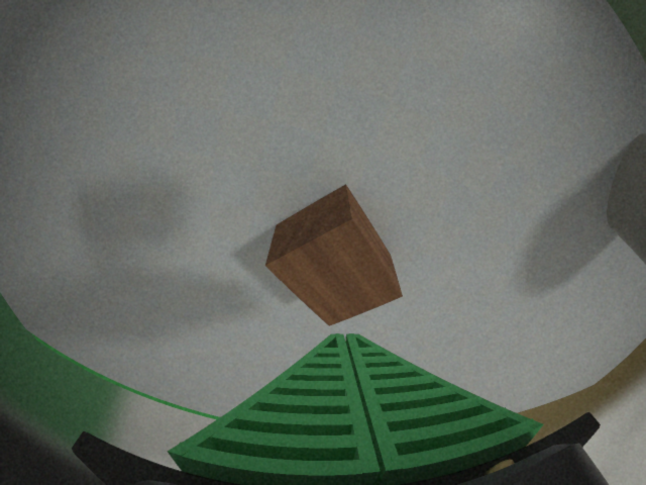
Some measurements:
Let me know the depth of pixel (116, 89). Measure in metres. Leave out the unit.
0.083

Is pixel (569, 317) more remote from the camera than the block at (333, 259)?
Yes.

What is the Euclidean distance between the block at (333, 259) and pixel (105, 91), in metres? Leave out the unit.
0.137

